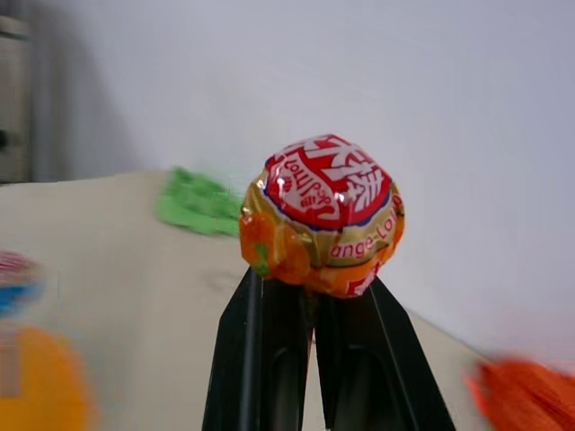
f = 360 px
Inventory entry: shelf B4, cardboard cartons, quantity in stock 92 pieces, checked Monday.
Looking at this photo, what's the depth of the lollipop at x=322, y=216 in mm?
About 61 millimeters.
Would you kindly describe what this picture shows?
A black gripper holds up a lollipop in a red, orange and gold wrapper, with blurry colourful objects on a pale surface and a white wall behind it.
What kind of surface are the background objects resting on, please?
A pale, light-coloured surface.
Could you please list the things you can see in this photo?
There is a wrapped lollipop, a black gripper, and blurry green, orange and red objects in the background.
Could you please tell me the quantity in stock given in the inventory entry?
The quantity in stock is 92 pieces.
